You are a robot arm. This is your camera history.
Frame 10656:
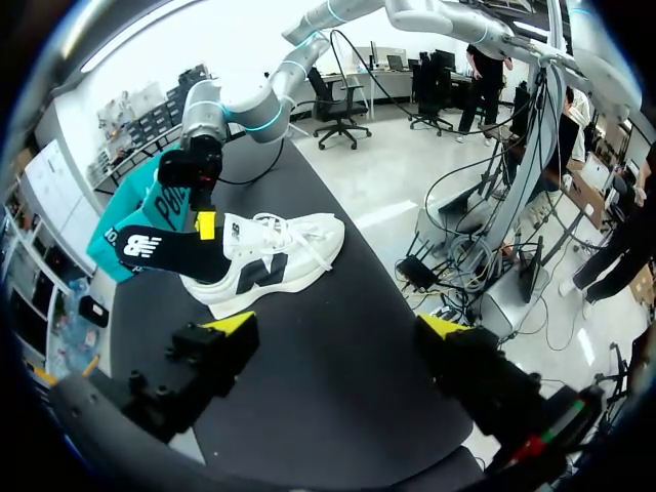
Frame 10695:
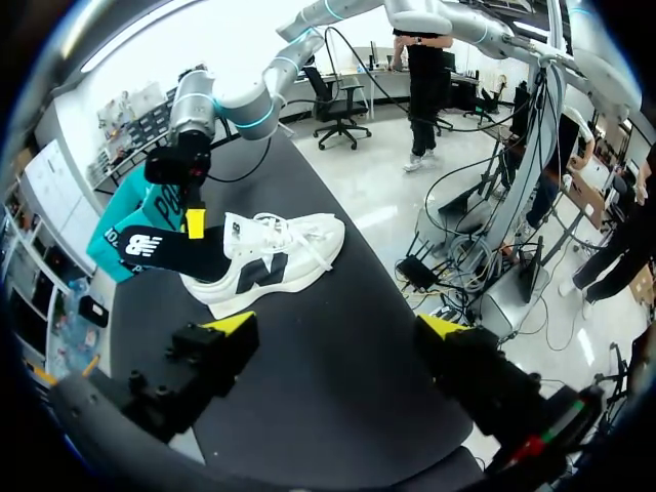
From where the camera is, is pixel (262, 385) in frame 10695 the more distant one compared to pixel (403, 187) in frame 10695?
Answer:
no
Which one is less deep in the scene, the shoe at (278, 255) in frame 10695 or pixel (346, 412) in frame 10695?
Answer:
pixel (346, 412) in frame 10695
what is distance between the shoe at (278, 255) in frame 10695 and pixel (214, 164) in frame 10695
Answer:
636 mm
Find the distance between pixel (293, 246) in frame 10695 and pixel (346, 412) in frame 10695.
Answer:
256 mm
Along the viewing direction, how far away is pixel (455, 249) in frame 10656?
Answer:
950 mm
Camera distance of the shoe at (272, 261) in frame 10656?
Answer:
311 mm
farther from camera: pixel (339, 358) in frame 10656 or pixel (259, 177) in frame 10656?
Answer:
pixel (259, 177) in frame 10656
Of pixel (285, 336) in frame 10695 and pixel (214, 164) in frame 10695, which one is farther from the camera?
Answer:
pixel (214, 164) in frame 10695
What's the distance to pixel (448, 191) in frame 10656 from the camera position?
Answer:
1606 mm
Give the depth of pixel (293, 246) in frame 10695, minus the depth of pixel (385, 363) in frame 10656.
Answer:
60 mm
